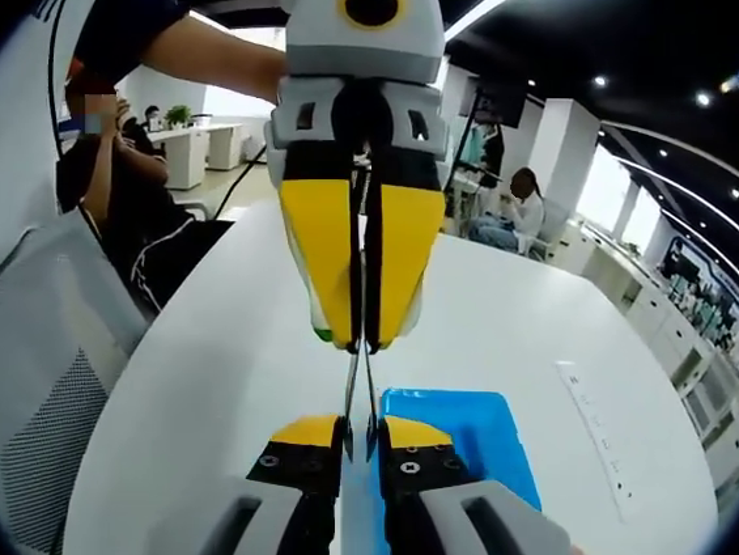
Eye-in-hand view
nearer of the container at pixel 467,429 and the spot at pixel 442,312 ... container at pixel 467,429
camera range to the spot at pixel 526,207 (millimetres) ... 1966
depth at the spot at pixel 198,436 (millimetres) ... 168
